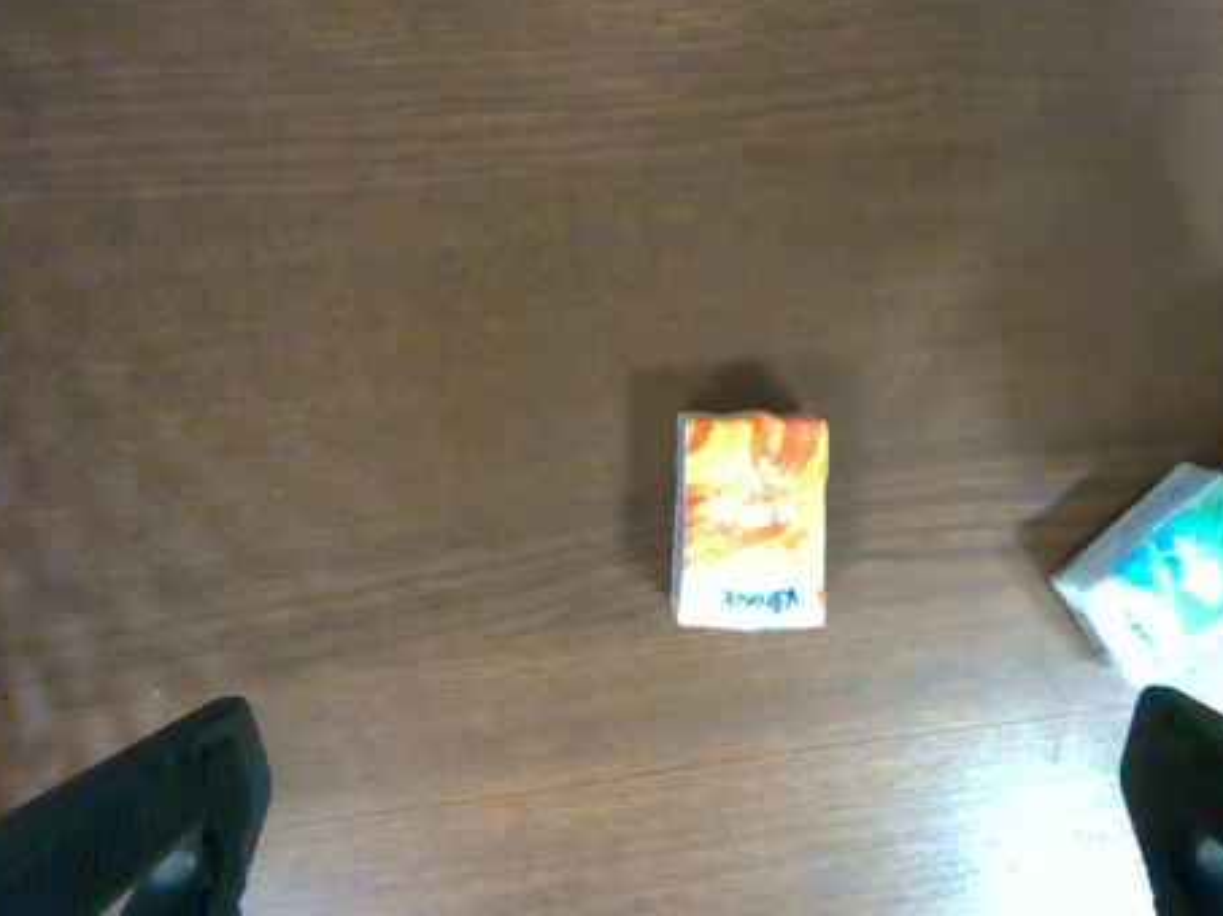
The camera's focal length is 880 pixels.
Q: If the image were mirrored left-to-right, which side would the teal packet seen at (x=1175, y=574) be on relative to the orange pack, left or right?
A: Left
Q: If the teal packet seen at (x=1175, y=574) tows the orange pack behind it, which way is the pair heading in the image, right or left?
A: Right
